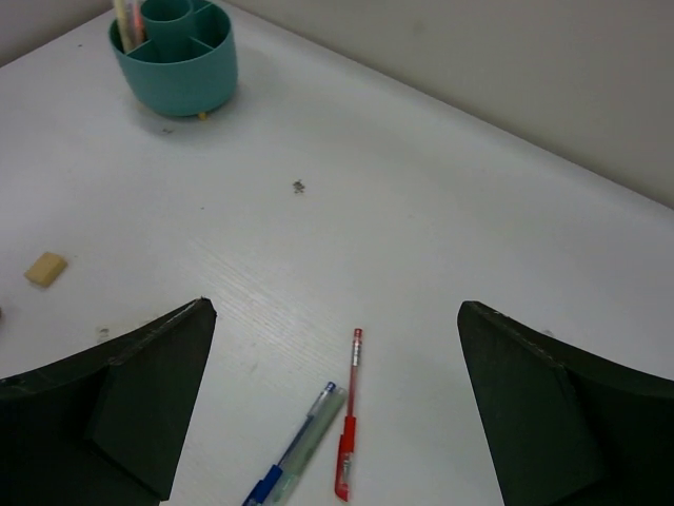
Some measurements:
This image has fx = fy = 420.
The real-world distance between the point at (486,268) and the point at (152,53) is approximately 47 centimeters.
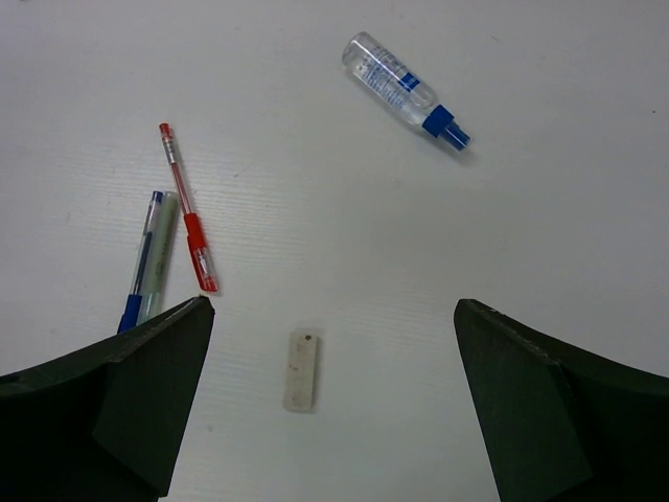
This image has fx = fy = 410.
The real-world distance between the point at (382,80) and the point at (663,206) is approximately 26 centimeters.
